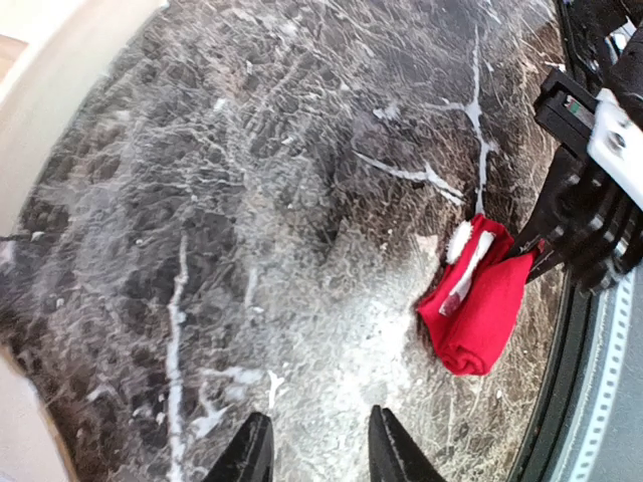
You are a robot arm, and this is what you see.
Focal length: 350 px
the spot at pixel (506, 331) depth	15 cm
est. distance the spot at pixel (175, 304) to the spot at pixel (506, 331)	16 cm
the spot at pixel (497, 224) depth from viewpoint	18 cm
depth at the spot at pixel (215, 308)	15 cm
closer to camera (the spot at pixel (512, 102) vs the spot at pixel (175, 304))	The spot at pixel (175, 304)
